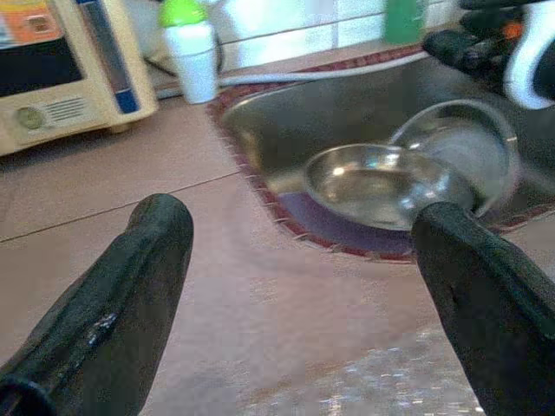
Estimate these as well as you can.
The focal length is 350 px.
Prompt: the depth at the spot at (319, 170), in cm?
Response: About 37.3 cm from the camera.

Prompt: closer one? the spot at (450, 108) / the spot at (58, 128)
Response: I'd say the spot at (58, 128).

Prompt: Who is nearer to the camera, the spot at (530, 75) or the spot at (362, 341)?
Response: I'd say the spot at (362, 341).

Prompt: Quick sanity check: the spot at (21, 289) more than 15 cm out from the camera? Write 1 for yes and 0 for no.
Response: 1

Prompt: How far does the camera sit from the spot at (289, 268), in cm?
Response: It's roughly 19.1 cm from the lens.

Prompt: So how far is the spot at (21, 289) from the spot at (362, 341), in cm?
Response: approx 18.5 cm

